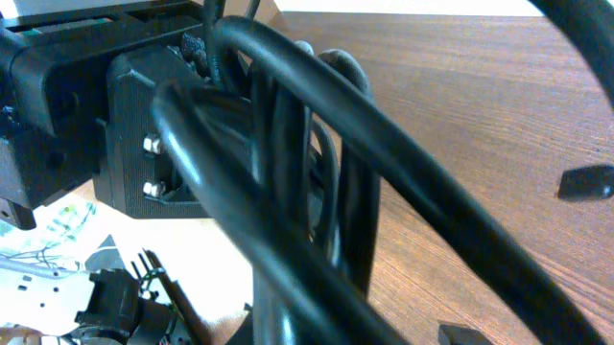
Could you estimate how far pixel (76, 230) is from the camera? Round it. 221 centimetres
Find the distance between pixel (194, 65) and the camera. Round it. 11 centimetres
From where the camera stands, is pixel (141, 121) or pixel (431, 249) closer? Pixel (141, 121)
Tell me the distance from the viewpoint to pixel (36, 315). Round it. 33 centimetres
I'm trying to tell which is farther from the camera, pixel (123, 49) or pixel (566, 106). Pixel (566, 106)
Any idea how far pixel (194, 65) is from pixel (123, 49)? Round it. 2 centimetres
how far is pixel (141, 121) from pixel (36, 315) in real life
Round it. 38 centimetres
